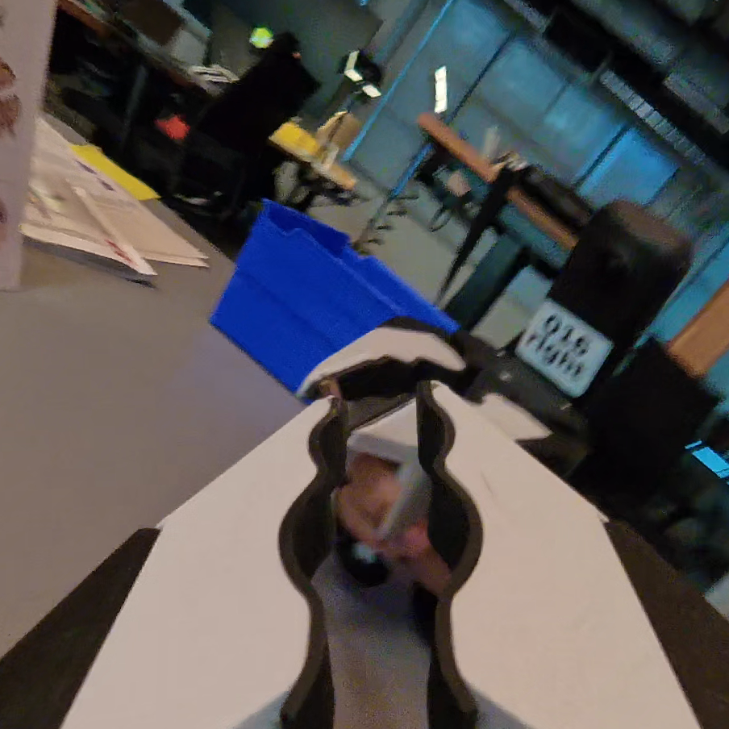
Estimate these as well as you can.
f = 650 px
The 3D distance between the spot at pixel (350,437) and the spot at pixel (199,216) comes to 262 centimetres.
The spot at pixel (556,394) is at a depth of 30 centimetres.
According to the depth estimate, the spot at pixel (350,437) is 18 centimetres from the camera.
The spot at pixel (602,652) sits 7 centimetres from the camera.
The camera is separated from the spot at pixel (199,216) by 267 centimetres.
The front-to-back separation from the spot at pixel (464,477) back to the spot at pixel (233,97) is 219 centimetres.
